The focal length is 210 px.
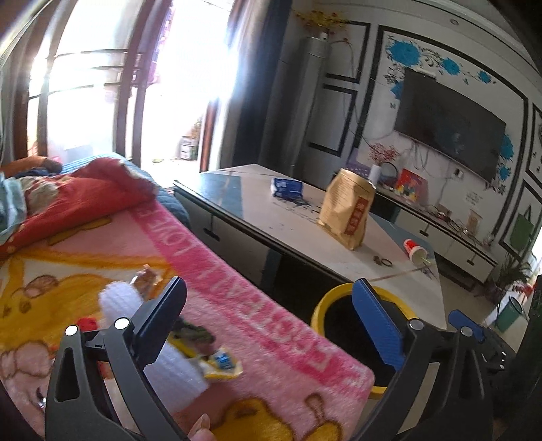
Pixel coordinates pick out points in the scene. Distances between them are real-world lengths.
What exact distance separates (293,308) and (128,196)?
2.136ft

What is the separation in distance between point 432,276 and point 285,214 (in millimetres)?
705

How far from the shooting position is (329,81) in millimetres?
1906

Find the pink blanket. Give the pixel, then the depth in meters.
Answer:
(236, 305), 0.269 meters

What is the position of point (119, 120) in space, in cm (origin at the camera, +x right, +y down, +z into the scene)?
(-104.4, -71.2, 103.1)

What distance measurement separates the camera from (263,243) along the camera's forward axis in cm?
72.1

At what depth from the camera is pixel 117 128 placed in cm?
105.5

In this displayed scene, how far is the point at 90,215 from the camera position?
0.32 meters

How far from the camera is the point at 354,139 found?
6.584 ft

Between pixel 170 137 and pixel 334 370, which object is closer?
pixel 334 370

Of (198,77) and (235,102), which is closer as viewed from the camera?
(235,102)

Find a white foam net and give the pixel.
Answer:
(122, 299)

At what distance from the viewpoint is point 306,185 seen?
125.2cm

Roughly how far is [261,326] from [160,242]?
0.756 feet

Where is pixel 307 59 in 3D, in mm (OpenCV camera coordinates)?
(376, -1646, 1604)

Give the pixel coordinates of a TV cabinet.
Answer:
[450,233]

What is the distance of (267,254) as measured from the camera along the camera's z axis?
28.55 inches

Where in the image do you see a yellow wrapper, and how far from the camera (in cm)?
(221,365), 16.5 cm

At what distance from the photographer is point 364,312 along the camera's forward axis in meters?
0.09

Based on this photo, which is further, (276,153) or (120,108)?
(276,153)

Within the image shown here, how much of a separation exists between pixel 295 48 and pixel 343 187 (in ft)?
6.35
